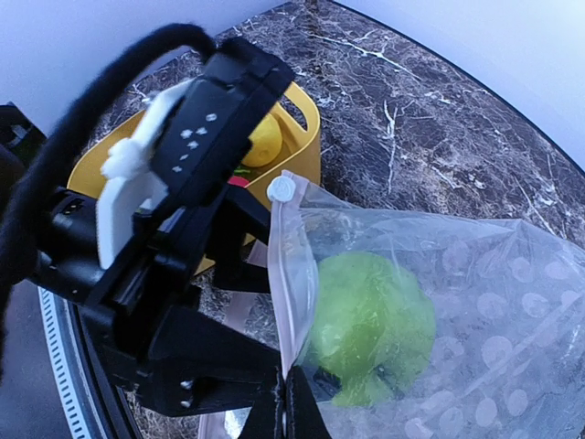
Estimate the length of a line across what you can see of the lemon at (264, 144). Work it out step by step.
Real size ~ 6.6 cm
Endpoints: (258, 166), (273, 117)
Apparent size = sqrt((273 - 258)**2 + (166 - 117)**2) = 51 px
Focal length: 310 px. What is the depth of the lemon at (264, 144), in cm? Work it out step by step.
Depth = focal length * real size / apparent size = 310 * 6.6 / 51 = 40.1 cm
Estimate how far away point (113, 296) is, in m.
0.098
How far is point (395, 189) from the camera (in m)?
0.375
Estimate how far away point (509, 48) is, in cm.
35.3
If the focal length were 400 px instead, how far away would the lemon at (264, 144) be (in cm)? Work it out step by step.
Depth = focal length * real size / apparent size = 400 * 6.6 / 51 = 51.8 cm
